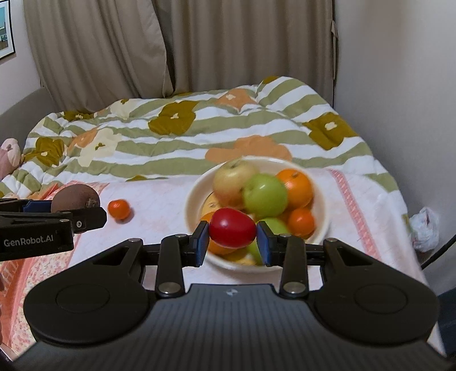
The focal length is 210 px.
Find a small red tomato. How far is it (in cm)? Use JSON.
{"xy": [232, 227], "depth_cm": 13.2}
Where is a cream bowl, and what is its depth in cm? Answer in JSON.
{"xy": [323, 213], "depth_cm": 25.7}
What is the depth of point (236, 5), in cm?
92.4
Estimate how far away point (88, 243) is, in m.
0.28
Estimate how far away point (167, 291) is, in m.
0.06
